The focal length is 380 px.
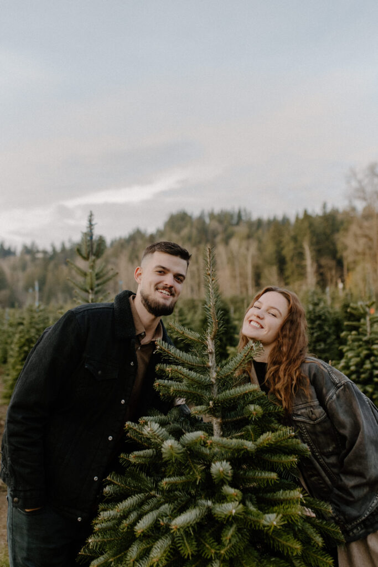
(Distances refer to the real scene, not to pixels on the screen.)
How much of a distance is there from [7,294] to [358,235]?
206 feet

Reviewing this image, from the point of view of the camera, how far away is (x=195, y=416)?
7.86 feet

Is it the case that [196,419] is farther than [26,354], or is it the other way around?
[26,354]

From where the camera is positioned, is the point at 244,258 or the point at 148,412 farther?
the point at 244,258

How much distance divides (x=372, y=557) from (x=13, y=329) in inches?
675

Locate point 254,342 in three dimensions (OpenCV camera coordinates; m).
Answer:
(0.39, 0.35, 2.23)

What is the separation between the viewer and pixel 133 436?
2.14m

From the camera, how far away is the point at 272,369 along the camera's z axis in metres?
2.57

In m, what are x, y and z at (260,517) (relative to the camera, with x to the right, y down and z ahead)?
(0.31, 1.01, 1.64)

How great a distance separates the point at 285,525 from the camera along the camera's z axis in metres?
1.83

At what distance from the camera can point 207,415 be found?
2.08 meters

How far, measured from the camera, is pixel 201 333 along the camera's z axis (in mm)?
2383

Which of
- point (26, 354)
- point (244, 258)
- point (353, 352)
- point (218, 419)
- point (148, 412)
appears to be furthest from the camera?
point (244, 258)

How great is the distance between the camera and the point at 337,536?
201 cm

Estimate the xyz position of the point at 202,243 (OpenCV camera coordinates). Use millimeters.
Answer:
(2596, -7842, 73938)

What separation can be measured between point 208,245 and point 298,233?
49915 mm

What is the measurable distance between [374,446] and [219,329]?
114 centimetres

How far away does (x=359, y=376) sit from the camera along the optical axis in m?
7.85

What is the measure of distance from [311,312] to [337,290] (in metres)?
17.4

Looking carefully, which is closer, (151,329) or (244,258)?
(151,329)

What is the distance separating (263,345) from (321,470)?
88 cm

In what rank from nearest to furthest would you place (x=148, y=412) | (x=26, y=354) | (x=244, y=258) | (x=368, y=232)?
(x=148, y=412) → (x=26, y=354) → (x=368, y=232) → (x=244, y=258)

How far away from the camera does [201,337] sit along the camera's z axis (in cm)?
228
